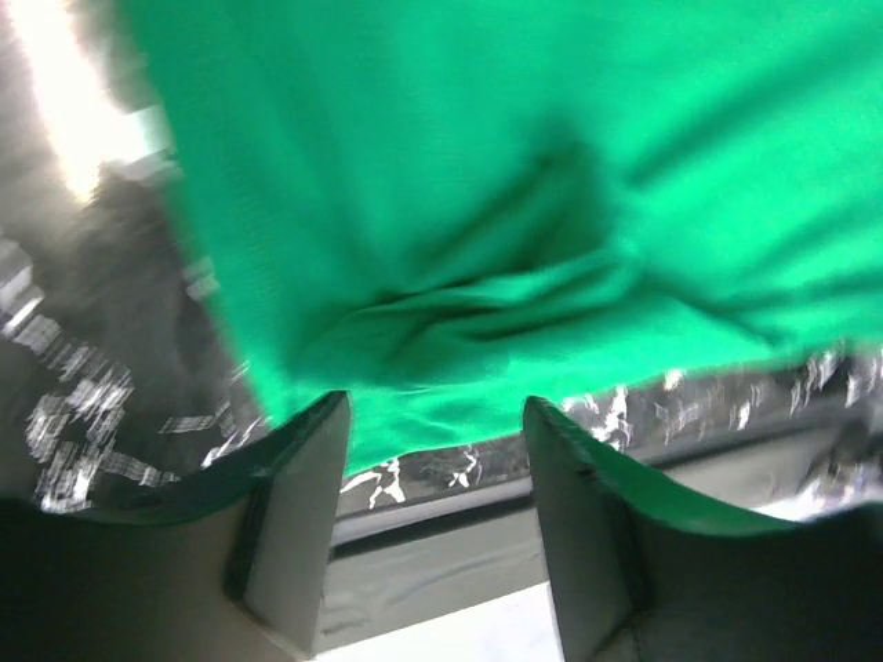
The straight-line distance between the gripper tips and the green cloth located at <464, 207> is 55 mm.
